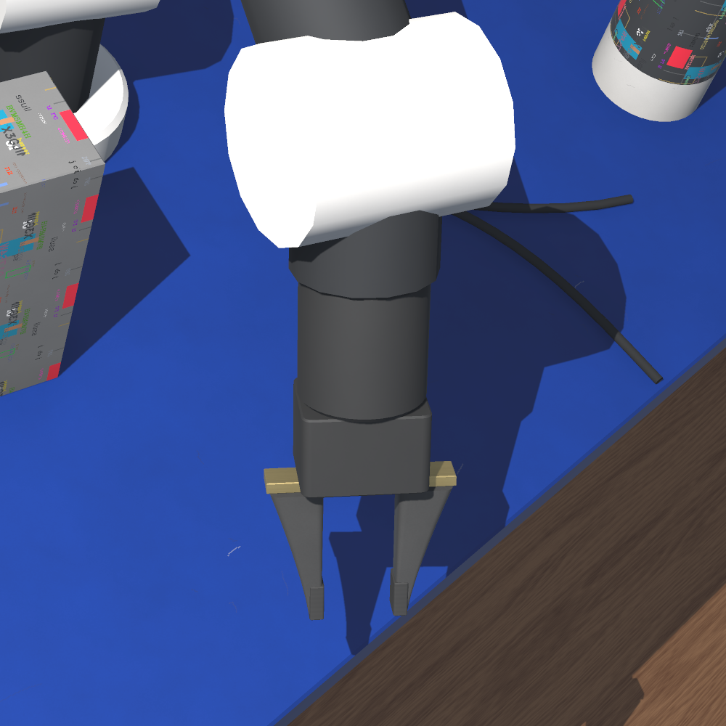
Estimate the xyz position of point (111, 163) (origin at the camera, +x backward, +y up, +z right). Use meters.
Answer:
(-1.318, 0.132, -0.167)

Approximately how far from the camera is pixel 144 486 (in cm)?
117.6

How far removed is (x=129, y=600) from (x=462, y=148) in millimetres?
376

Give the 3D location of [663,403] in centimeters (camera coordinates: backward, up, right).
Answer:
(-251.2, -5.1, 38.1)

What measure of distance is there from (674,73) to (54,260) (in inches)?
21.34

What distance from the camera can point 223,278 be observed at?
50.57 inches

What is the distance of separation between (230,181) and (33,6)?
21.6cm

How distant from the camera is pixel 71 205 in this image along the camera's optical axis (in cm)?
106.7

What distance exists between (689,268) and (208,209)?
34.3cm

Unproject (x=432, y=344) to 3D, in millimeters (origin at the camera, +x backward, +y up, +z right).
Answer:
(-1296, 12, 45)

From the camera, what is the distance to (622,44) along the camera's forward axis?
1445 mm

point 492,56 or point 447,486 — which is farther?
point 447,486

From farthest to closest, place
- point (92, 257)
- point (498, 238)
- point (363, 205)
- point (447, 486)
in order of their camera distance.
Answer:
point (498, 238), point (92, 257), point (447, 486), point (363, 205)

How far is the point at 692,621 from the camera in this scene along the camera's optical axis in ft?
7.628

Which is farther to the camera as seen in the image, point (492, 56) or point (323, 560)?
point (323, 560)

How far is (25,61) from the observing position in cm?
123.6

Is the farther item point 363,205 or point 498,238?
point 498,238

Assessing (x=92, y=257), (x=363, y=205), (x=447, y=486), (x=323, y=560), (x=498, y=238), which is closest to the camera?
(x=363, y=205)

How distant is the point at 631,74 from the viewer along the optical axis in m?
1.451

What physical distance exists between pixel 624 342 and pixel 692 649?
1.052 metres

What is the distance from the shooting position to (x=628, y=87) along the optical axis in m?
1.460

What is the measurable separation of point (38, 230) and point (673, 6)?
0.540 m

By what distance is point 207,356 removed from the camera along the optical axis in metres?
1.244
